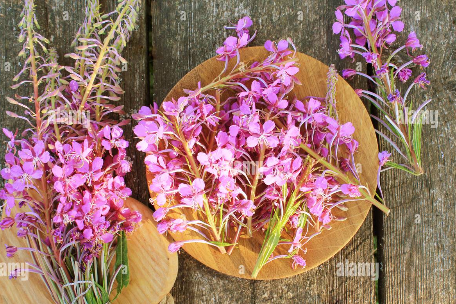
In this picture, how far from the camera is the round wooden plate seen at (338, 229)?
Answer: 66.4 cm
Any idea how far the green leaf seen at (122, 261) is from the round wooden plate seen at (338, 229)?
Answer: 26.1 cm
Please report the distance between the lens and the pink flower stem seen at (389, 90).
Answer: 67.0 cm
For this image, determine the depth of the green leaf seen at (122, 261).
Answer: 64.2 cm
What's the camera's distance to point (0, 36)?
Answer: 70.9 cm
Find the distance between point (348, 204) and the camera.
Answer: 66.6 cm
distance camera point (440, 225)
Answer: 70.5 cm
